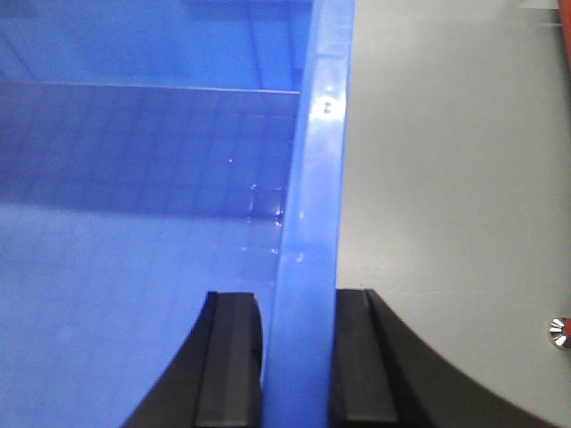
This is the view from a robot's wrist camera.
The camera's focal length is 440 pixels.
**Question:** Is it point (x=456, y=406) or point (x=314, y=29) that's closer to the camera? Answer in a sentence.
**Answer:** I'd say point (x=456, y=406).

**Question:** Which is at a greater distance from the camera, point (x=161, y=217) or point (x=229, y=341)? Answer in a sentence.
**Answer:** That's point (x=161, y=217).

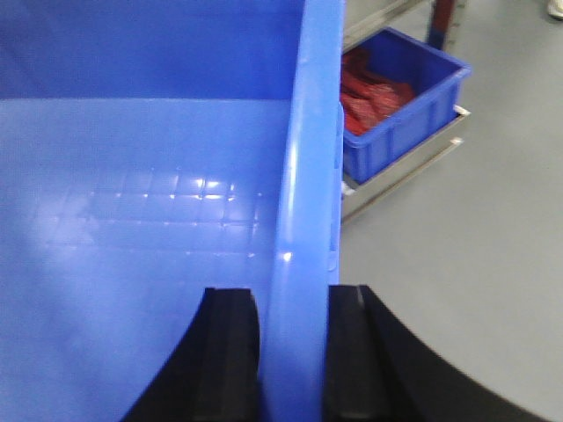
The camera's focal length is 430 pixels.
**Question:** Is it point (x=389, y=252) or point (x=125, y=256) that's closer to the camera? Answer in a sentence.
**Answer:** I'd say point (x=125, y=256).

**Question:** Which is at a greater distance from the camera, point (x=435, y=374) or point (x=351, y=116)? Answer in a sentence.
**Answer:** That's point (x=351, y=116).

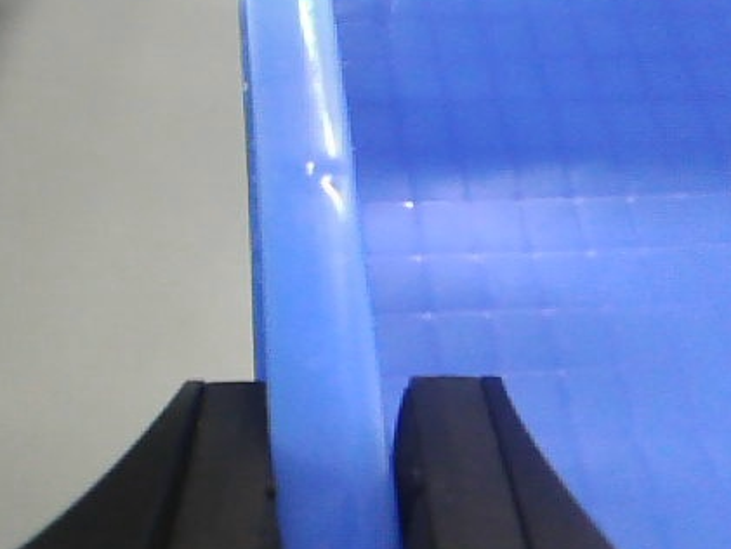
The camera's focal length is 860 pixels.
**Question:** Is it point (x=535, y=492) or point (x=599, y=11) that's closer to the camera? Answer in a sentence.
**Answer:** I'd say point (x=535, y=492).

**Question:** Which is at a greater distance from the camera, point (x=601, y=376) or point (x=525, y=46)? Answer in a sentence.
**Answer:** That's point (x=525, y=46).

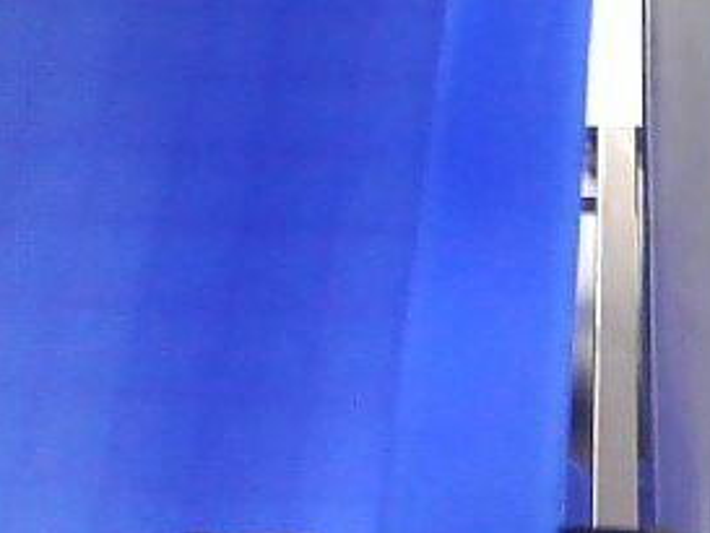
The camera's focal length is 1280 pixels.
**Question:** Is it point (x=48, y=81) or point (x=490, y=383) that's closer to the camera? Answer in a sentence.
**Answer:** I'd say point (x=490, y=383).

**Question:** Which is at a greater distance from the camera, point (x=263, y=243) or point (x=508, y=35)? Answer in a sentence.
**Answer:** That's point (x=263, y=243).

